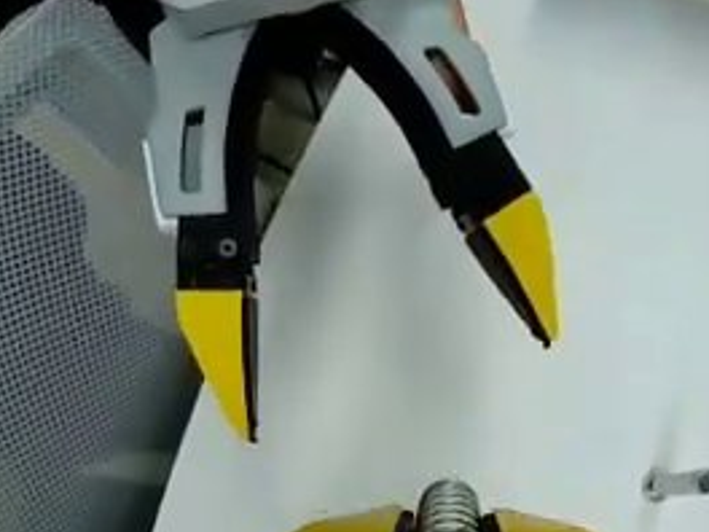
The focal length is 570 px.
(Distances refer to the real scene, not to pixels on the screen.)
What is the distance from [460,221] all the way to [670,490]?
0.162 m

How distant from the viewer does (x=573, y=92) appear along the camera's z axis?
0.337 metres

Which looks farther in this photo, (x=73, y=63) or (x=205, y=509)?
(x=205, y=509)

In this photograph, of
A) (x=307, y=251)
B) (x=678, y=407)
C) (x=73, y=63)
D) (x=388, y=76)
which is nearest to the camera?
(x=388, y=76)

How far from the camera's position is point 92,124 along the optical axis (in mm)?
236

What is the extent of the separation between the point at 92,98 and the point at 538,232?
0.197 meters

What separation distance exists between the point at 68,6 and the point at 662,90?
0.354 metres

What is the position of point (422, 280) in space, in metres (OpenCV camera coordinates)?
(0.036, 0.008, 0.298)

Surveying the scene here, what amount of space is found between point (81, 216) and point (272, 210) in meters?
0.118

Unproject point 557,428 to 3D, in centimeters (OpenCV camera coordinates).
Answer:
(9.7, 8.0, 25.7)

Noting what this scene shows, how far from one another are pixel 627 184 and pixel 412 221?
0.130 m

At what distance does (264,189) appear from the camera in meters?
0.333

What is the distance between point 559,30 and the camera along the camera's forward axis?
0.362 meters

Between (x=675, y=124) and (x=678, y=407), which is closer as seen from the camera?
(x=678, y=407)

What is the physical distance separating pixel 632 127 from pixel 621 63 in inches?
2.29

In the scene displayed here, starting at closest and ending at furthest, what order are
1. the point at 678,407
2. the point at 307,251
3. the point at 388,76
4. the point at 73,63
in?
the point at 388,76 → the point at 73,63 → the point at 678,407 → the point at 307,251

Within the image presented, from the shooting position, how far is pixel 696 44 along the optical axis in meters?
0.347

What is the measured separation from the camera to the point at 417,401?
0.273 metres

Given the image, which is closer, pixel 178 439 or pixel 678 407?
pixel 678 407

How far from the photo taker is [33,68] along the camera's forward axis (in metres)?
0.203

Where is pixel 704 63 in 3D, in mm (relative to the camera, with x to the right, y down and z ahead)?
(250, -151, 338)

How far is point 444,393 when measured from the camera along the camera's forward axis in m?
0.272

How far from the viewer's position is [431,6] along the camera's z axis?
6.74 inches
